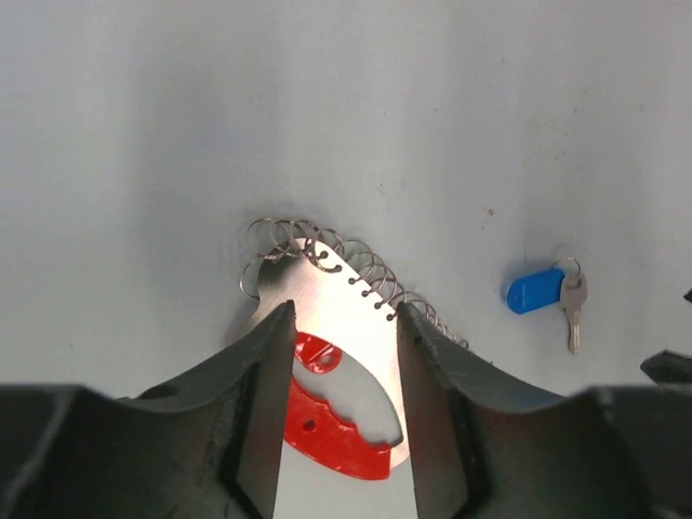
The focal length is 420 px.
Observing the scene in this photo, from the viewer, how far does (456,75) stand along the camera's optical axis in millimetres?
234

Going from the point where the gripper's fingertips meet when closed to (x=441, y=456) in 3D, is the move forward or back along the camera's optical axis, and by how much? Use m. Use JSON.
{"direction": "back", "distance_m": 0.071}

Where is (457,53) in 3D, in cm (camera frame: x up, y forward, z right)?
(11.6, 23.3, 6.0)

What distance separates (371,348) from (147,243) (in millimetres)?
124

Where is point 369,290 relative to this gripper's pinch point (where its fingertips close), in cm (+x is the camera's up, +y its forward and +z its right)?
(0.3, 7.8, 1.2)

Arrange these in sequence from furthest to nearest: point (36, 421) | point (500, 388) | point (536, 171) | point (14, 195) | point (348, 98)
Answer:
point (536, 171) → point (348, 98) → point (14, 195) → point (500, 388) → point (36, 421)

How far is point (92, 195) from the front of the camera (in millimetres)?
186

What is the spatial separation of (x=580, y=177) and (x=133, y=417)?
0.938 feet

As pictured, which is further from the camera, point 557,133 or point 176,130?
point 557,133

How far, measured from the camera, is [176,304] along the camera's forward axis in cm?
20.0

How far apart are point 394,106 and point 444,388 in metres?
0.182

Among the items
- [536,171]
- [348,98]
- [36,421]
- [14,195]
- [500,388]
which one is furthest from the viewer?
[536,171]

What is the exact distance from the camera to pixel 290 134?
8.26 inches

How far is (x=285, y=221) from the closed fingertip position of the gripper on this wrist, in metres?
0.078

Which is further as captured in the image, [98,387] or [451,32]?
[451,32]

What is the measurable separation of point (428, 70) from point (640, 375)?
0.253 m

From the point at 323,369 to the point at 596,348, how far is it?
0.187 m

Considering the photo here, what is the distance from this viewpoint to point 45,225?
182mm

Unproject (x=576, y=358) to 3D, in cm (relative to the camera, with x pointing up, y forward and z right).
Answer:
(-6.3, 27.5, 14.9)

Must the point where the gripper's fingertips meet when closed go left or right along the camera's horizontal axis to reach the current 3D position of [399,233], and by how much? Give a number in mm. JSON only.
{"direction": "right", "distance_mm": 29}

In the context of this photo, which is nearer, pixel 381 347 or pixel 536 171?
pixel 381 347

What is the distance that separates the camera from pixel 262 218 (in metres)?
0.208

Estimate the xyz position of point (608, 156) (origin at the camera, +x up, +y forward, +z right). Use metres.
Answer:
(0.069, 0.270, 0.167)

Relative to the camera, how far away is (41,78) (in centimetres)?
17.8

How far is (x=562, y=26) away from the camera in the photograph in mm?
252

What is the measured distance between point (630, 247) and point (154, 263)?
0.293 meters

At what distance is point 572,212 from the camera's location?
265 millimetres
